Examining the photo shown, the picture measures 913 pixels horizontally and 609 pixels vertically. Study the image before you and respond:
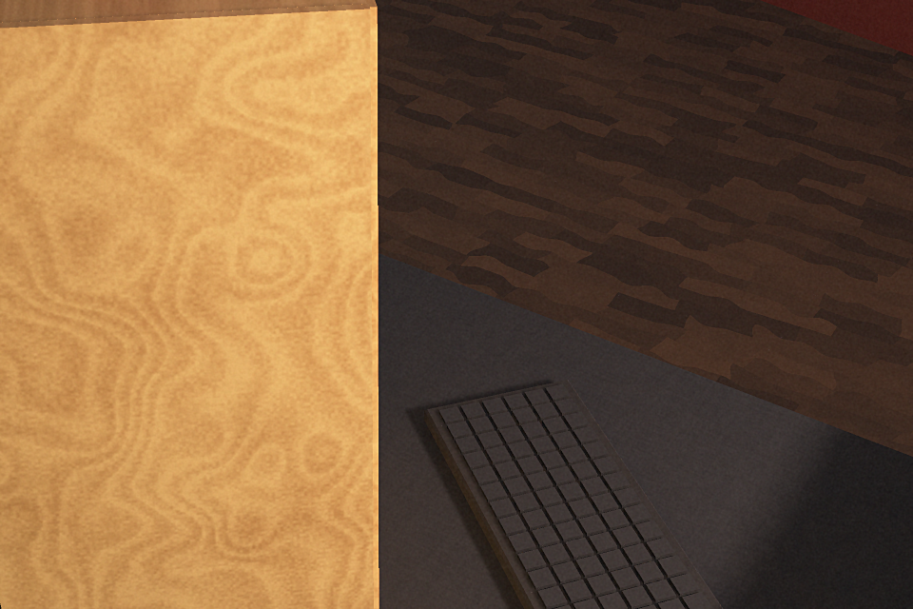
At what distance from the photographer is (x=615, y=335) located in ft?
9.410

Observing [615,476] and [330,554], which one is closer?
[330,554]

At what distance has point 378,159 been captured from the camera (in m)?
3.415

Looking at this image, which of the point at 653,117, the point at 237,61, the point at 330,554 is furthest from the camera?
the point at 653,117

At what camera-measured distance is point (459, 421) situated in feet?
3.800

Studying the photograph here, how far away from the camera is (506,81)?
3770mm

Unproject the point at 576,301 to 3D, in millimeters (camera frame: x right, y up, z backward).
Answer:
(251, 7, -2961)

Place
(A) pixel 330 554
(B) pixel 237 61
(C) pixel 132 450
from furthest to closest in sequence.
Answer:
(A) pixel 330 554
(C) pixel 132 450
(B) pixel 237 61

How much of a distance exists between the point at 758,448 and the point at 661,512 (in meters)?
0.118

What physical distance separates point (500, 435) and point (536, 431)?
0.097 ft

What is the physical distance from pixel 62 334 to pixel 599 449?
0.550m

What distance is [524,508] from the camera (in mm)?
1075

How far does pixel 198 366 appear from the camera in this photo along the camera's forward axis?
2.337 feet

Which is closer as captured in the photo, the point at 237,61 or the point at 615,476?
the point at 237,61

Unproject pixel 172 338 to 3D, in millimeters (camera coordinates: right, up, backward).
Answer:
(-140, -17, -699)

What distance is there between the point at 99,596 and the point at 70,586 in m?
0.017

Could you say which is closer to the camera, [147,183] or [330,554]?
[147,183]

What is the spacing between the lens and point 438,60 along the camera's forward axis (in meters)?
3.859

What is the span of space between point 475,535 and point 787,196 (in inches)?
95.28

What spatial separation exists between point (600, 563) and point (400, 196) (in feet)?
7.553

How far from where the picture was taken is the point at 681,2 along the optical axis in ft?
13.858

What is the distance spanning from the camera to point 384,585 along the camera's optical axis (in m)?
1.030

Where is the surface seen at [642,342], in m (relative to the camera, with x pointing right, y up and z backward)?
(0.373, -0.075, -2.853)
